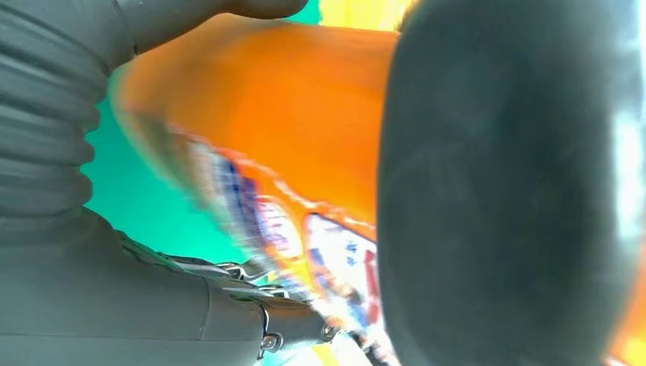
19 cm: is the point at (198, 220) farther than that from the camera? yes
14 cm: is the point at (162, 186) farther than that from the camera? yes
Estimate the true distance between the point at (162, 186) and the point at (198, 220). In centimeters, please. 6.0 cm
